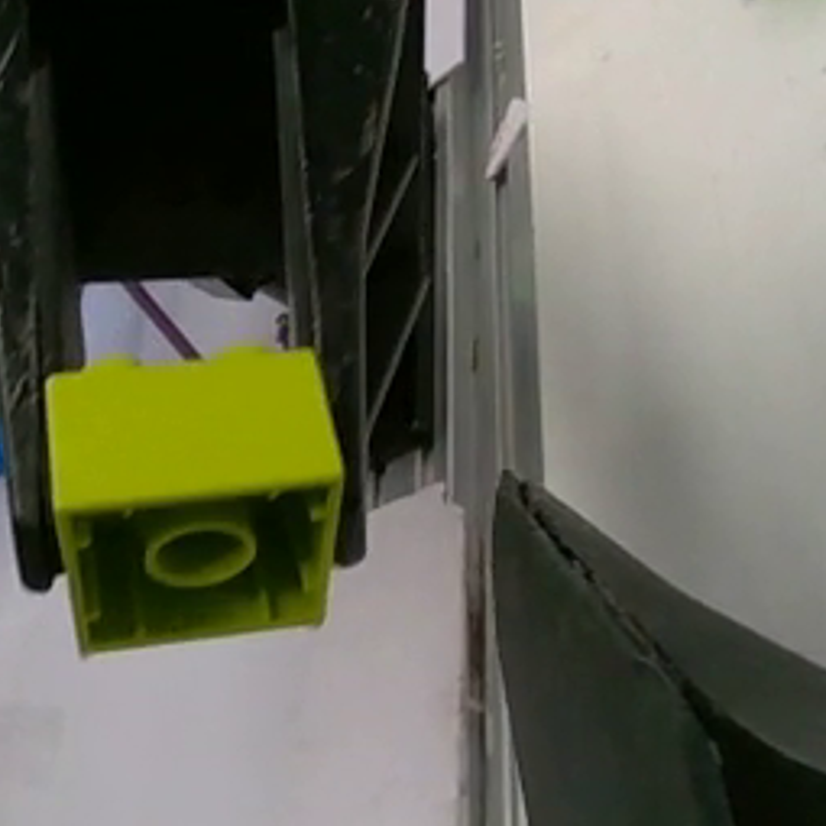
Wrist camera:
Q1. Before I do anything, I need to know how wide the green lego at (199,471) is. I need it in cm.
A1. 3.1 cm, roughly.

